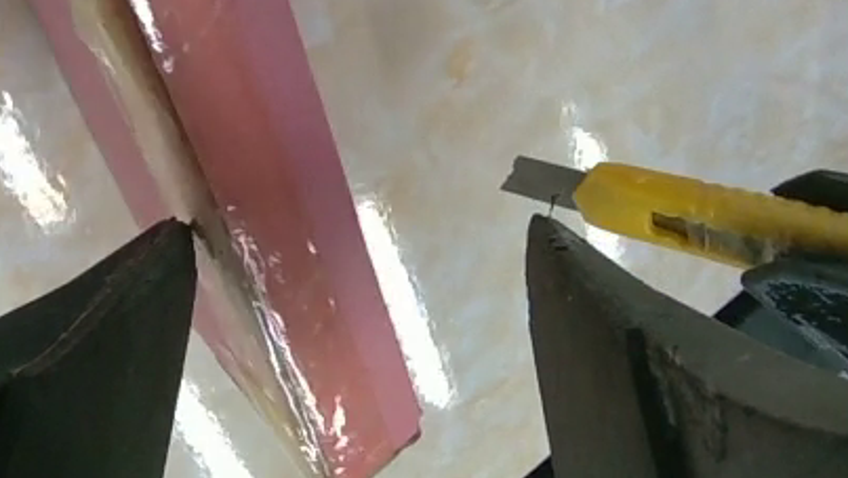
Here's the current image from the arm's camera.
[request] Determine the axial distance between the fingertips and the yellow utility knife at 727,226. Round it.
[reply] 1cm ahead.
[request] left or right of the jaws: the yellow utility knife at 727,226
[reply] The yellow utility knife at 727,226? right.
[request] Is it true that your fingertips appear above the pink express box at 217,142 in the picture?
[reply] No.
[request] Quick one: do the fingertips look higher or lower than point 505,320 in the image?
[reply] The fingertips are higher in the image.
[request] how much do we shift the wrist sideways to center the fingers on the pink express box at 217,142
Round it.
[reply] Something like 2cm to the left.
